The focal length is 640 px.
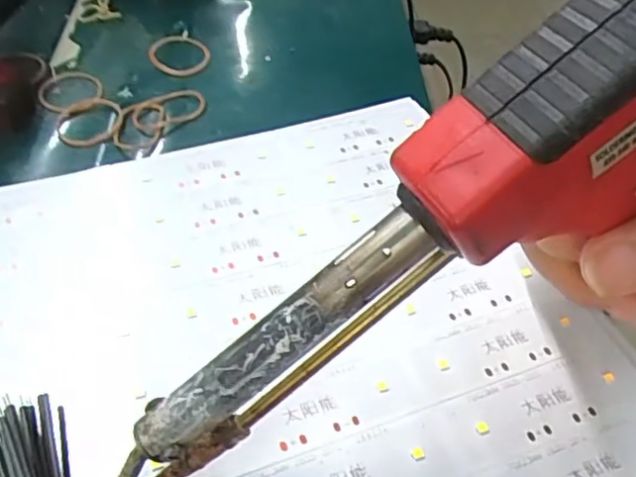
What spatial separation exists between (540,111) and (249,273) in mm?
124

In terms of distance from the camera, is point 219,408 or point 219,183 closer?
point 219,408

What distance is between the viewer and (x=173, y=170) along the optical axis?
25.5 cm

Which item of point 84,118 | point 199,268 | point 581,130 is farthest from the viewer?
point 84,118

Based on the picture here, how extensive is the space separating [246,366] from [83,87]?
231 millimetres

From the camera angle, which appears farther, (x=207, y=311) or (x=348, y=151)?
(x=348, y=151)

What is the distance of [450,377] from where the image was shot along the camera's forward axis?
0.201m

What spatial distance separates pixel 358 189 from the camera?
0.258m

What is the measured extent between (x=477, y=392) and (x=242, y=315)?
8.0cm

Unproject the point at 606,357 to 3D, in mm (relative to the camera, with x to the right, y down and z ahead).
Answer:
(95, 39, 210)

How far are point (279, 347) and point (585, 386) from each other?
0.112m

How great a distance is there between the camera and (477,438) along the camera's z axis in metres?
0.188

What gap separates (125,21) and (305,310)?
0.951 feet

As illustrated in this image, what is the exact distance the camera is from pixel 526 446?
0.187m

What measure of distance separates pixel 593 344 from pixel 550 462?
0.048 metres

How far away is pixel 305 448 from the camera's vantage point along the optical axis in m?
0.182

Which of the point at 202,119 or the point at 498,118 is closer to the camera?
the point at 498,118

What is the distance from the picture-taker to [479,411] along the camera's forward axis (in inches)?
7.65

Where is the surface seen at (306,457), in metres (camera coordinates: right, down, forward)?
(-0.003, 0.062, 0.180)

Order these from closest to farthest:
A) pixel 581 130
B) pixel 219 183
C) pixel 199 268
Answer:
pixel 581 130 → pixel 199 268 → pixel 219 183

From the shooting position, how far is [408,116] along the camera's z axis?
29.3 centimetres

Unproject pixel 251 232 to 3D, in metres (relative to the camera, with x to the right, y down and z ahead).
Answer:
(-0.025, -0.002, 0.237)

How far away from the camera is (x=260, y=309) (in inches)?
8.40
